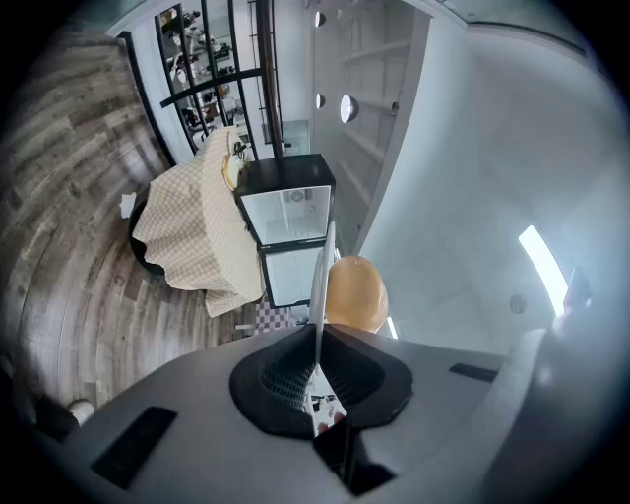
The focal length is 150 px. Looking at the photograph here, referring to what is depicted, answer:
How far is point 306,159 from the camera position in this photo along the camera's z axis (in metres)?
0.76

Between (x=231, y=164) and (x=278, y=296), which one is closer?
(x=231, y=164)

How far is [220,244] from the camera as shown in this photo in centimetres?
48.0

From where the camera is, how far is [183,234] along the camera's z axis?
393 mm

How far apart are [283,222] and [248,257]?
37.9 centimetres

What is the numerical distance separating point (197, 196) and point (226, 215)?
0.546 ft

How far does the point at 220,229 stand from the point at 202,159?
0.853 ft

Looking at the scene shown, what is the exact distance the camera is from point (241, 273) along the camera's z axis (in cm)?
63.9

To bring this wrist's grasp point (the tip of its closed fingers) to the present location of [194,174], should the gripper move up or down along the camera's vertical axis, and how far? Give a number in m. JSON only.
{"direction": "up", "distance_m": 0.303}

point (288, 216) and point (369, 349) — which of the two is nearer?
point (369, 349)

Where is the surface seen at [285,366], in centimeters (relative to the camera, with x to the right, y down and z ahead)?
(-1.6, 6.4, 6.9)

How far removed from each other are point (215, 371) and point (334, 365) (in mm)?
70

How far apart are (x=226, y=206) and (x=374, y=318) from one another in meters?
0.65

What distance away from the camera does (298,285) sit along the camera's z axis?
924 mm

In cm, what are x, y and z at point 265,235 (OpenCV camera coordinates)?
(-32.8, -10.0, 95.4)

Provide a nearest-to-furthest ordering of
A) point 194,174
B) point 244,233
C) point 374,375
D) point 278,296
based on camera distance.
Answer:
point 374,375 < point 194,174 < point 244,233 < point 278,296

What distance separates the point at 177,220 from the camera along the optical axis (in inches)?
15.09

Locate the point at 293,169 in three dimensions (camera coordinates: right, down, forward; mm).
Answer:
(-107, -413, 699)

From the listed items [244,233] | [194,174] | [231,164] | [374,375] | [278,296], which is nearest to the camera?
[374,375]

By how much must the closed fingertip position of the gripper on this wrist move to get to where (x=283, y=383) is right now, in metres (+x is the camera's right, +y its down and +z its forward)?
(-0.026, 0.023, -0.042)

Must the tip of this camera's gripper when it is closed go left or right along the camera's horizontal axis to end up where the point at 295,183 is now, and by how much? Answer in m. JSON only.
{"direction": "left", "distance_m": 0.094}

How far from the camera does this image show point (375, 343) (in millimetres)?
71

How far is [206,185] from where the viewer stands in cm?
41.0

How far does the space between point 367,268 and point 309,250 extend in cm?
82.1

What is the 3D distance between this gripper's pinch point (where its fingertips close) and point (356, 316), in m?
0.03

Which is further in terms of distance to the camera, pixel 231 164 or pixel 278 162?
pixel 278 162

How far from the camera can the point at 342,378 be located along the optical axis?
74 mm
